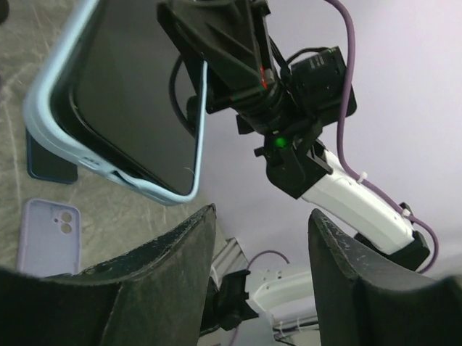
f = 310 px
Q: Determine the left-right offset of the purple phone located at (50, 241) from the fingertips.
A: 0.304 m left
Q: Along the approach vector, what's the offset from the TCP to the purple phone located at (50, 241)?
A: around 0.116 m
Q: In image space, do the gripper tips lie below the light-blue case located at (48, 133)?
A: yes
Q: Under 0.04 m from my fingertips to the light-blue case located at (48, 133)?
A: no
